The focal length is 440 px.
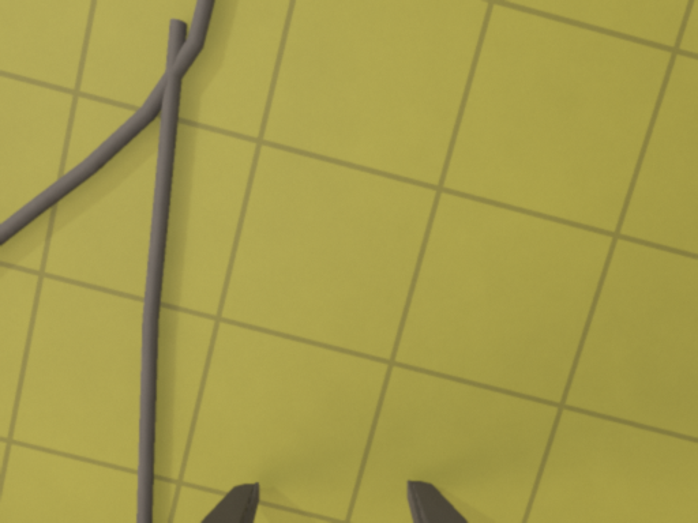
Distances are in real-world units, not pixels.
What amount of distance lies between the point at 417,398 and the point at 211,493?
4.8 centimetres

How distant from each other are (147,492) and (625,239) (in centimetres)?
10.8

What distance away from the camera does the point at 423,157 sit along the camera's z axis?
0.086 m

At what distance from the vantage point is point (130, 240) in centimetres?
8.8

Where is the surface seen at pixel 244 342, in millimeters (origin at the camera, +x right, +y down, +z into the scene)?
(-21, 16, 90)

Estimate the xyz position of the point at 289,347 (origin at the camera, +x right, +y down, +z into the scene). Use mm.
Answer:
(-12, 18, 90)

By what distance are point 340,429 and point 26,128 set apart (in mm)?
86

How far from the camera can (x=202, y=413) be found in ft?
0.300

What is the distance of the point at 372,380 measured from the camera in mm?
91

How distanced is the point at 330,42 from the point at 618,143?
0.059 meters

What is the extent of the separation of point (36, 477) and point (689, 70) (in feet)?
0.504

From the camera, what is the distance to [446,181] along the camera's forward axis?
8.7cm

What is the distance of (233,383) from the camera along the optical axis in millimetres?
91

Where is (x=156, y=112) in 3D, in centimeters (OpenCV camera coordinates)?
(-3.6, -2.8, 8.3)

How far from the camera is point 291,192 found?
0.087 metres

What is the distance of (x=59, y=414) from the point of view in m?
0.091

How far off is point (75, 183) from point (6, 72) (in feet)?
0.082

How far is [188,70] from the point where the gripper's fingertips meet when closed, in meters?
0.088

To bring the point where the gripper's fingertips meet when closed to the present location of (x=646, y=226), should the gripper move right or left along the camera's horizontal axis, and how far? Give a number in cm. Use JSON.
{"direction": "right", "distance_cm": 6.2}

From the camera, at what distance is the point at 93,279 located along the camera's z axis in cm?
8.9

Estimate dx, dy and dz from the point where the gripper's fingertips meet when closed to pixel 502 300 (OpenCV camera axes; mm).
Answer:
(34, -39, -3)
